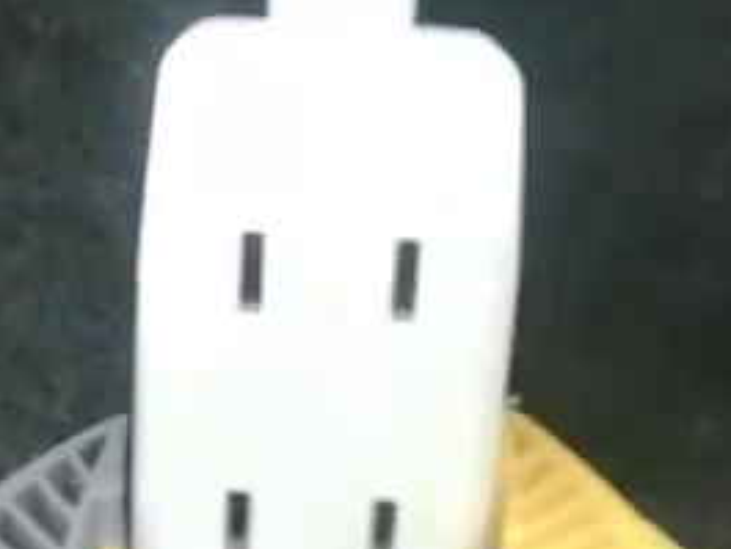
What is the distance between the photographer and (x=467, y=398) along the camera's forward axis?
103 mm

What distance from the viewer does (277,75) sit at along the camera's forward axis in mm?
95

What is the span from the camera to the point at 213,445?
0.11m

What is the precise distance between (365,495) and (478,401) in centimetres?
1.3

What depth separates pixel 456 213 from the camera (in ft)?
0.32

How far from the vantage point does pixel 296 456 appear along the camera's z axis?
0.11 metres

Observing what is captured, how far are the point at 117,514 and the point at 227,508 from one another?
0.034 ft

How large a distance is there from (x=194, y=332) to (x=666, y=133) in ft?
0.14

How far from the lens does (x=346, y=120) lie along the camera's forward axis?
0.315ft

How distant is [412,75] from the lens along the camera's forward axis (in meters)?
0.10

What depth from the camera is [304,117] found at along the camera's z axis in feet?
0.32

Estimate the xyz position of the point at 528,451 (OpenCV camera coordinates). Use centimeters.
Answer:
(1.4, 1.6, 11.4)

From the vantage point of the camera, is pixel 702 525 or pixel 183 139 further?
pixel 702 525

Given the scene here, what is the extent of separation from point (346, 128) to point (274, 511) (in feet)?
0.11

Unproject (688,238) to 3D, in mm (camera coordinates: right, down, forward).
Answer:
(28, -3, 114)

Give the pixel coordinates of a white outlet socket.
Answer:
(329, 282)

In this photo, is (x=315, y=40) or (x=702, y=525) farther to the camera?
(x=702, y=525)
